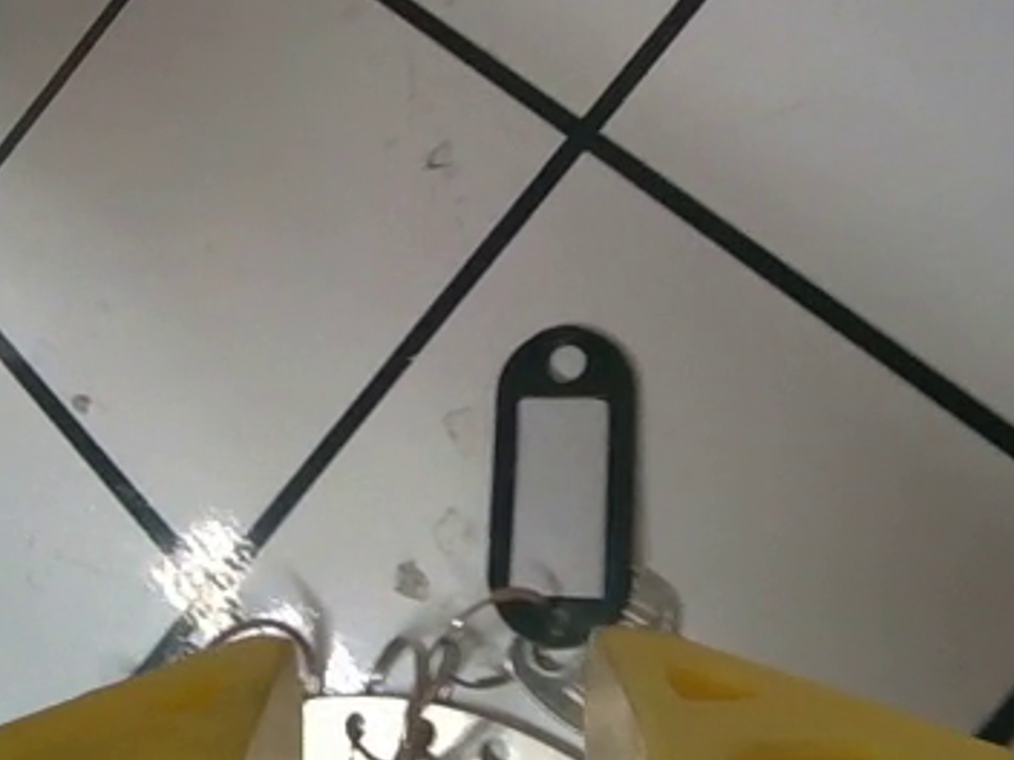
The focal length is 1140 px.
Is the black key tag more than 1 cm in width?
A) No B) Yes
B) Yes
Okay, and how long is the black key tag?
A) 22 cm B) 10 cm C) 5 cm
C) 5 cm
